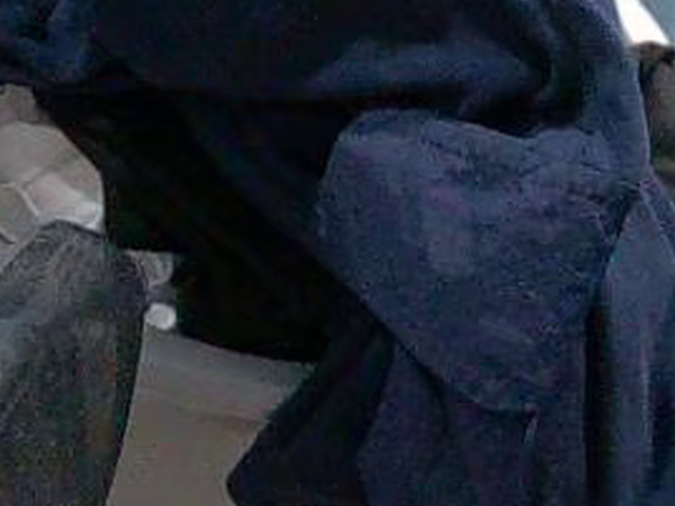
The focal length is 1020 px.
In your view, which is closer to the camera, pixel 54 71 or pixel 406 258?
pixel 406 258

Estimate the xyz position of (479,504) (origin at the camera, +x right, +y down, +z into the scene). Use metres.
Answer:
(0.033, 0.059, 0.237)

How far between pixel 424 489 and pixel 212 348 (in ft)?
0.279

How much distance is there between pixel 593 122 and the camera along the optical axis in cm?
23.5

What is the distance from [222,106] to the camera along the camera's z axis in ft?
0.890

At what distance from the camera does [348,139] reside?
0.243 metres

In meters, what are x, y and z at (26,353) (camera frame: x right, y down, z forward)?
(-0.022, 0.007, 0.074)

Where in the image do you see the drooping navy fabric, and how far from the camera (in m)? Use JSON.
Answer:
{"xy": [474, 308], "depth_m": 0.223}

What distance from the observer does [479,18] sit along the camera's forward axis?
0.245 meters

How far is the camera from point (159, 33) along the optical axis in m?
0.266

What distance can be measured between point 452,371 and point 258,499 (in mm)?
84

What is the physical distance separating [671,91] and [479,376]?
203 millimetres

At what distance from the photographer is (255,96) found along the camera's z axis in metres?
0.263

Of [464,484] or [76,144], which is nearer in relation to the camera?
[464,484]

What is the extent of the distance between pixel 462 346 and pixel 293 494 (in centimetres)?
7.7

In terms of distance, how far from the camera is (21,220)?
312mm

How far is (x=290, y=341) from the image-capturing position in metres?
0.293
